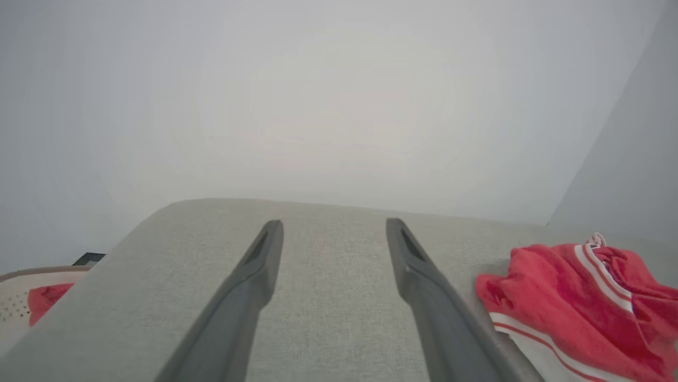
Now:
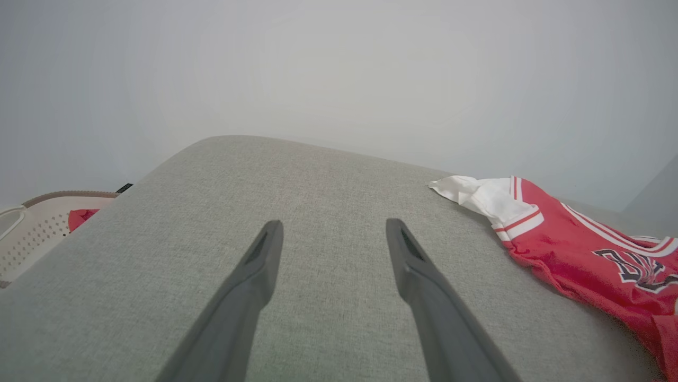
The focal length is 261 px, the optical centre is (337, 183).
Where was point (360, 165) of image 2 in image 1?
[311, 218]
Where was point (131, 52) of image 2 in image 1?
[89, 132]
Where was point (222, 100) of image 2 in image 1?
[181, 167]
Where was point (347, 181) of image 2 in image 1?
[299, 234]
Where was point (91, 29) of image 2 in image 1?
[50, 114]
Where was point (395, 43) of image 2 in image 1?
[332, 109]
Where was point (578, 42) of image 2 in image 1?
[477, 95]
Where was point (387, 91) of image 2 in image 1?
[331, 147]
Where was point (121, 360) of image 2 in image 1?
out of view
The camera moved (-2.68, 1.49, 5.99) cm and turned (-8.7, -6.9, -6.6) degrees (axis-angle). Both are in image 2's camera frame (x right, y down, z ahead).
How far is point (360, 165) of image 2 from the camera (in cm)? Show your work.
In image 1: (311, 218)
Lens distortion: small
Without the rotation = (311, 218) rotated by (8.7, 6.9, 6.6) degrees = (341, 177)
Shift in x = 341 - 360 = -19 px
Pixels from centre = 341 - 337 = 4 px
Depth = (focal length * move right - pixels from centre * move ahead) / shift = (261 * (-2.68) - 4 * 5.99) / (-19) = (-699.48 - 23.96) / (-19) = -723.44 / (-19) = 38.1 cm
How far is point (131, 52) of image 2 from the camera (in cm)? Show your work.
In image 1: (89, 132)
Lens distortion: too large to triangulate
Depth by eye: about 49.7 cm
